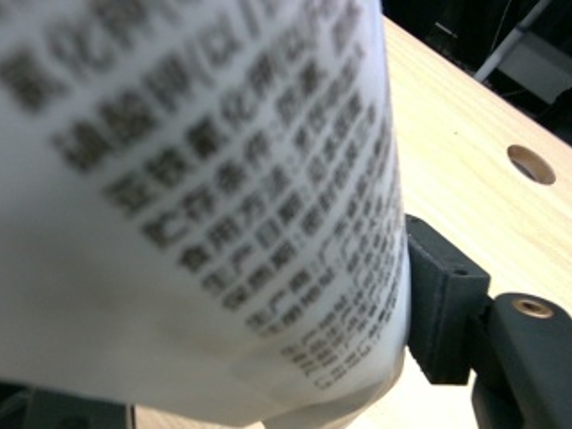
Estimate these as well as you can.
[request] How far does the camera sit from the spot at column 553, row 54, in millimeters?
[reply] I'd say 1340 mm.
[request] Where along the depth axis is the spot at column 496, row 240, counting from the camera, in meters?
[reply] Roughly 0.298 m.
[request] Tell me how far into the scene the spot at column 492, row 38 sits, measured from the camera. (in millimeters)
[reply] The spot at column 492, row 38 sits about 1675 mm away.
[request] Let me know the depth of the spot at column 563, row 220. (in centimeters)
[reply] 34.5 cm, roughly.
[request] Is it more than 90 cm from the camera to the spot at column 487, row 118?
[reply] No.
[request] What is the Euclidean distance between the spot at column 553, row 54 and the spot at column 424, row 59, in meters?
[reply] Straight line: 1.205 m.
